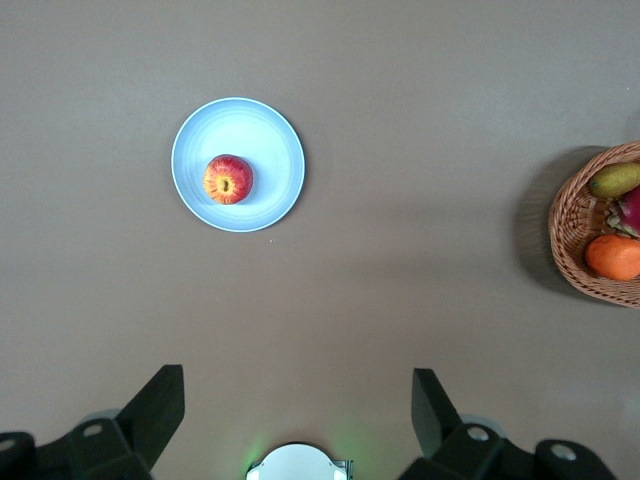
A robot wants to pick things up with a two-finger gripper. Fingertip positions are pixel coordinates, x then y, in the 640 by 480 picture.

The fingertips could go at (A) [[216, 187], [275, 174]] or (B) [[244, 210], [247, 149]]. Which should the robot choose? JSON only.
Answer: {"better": "B", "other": "finger_hits_object"}

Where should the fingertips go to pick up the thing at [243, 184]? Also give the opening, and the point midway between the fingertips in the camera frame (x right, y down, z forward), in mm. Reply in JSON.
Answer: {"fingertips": [[219, 148], [240, 207]], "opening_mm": 90, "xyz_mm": [-136, -96, 569]}

